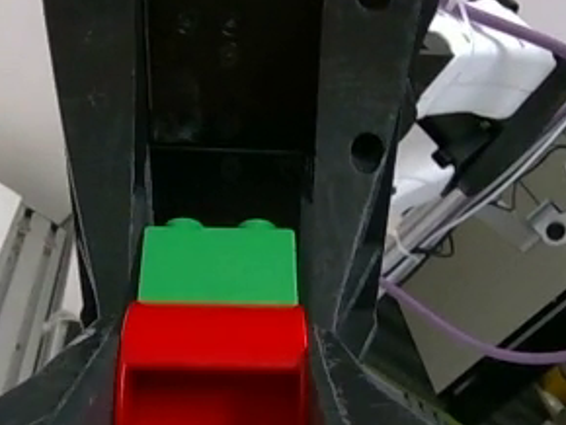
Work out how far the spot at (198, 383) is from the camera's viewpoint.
Approximately 132 millimeters.
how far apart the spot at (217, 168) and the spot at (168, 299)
Approximately 53 millimeters.
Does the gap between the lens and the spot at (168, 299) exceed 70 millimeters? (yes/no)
Yes.
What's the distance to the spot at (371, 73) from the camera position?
Approximately 166 millimeters.
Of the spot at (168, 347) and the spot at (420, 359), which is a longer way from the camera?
The spot at (420, 359).
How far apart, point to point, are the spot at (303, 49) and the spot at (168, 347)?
Approximately 84 millimeters.
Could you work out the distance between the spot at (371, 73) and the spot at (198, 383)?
Approximately 76 millimeters.
